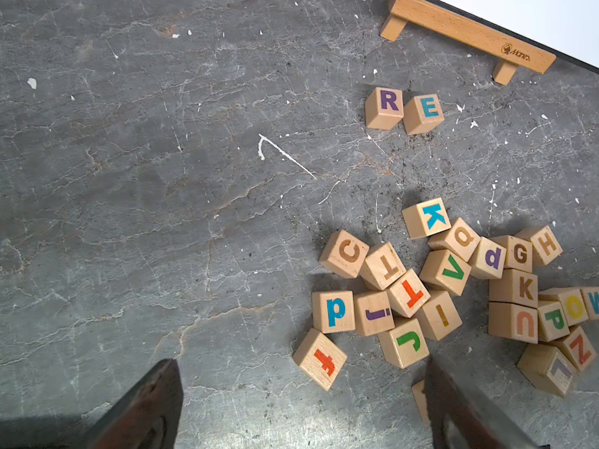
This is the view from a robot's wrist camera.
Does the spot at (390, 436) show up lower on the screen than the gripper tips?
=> Yes.
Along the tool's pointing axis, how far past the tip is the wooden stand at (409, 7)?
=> 12.2 inches.
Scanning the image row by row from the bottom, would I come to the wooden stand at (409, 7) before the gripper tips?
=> No.
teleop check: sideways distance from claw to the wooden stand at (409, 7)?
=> Right: 4.3 inches.
